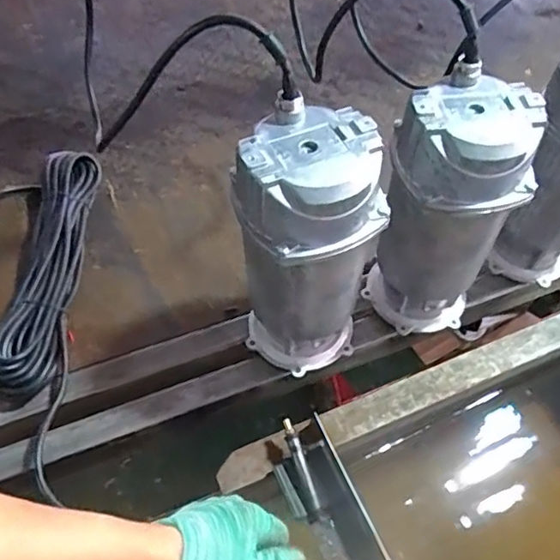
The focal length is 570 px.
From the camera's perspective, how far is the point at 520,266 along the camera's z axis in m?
0.762

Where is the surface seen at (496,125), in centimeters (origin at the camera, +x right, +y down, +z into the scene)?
(19.2, -13.7, 50.3)

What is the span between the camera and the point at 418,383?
68.1 cm

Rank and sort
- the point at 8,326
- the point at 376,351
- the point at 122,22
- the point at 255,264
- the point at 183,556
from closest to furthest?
the point at 183,556, the point at 255,264, the point at 8,326, the point at 376,351, the point at 122,22

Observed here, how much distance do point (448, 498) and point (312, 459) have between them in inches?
12.91

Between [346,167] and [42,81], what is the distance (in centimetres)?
73.8

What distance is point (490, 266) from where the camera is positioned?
77.0 cm

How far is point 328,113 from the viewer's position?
0.505 m

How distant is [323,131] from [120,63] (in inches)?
25.28

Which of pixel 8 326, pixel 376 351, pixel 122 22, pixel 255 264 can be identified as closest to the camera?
pixel 255 264

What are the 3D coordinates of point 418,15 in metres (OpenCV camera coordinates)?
(0.265, -0.507, 1.094)

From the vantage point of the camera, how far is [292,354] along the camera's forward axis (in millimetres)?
673

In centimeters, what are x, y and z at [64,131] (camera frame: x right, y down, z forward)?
(-34.4, -23.7, 93.1)

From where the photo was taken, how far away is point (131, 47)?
1.019 meters

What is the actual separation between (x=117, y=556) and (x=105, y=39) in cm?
94.7

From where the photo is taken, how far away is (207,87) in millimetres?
1020

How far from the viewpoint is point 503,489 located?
0.801 metres

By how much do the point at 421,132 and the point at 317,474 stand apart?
35.7 centimetres

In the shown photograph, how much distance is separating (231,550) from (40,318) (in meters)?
0.357

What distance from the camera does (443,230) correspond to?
555mm

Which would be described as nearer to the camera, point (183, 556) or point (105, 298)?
point (183, 556)

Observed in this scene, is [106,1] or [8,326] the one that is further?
[106,1]
